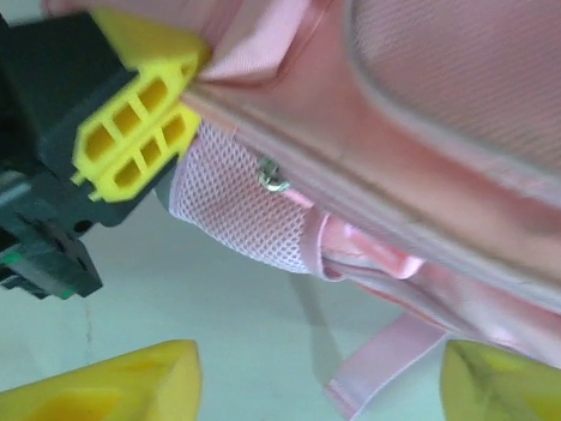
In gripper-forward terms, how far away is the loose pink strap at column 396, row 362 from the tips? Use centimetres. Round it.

Around 13 centimetres

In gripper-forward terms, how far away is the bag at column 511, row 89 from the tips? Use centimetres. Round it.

Around 7 centimetres

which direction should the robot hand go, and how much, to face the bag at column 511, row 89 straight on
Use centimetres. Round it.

5 centimetres right and 4 centimetres up

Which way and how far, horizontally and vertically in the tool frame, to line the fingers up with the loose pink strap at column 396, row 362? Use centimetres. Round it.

4 centimetres right and 14 centimetres down

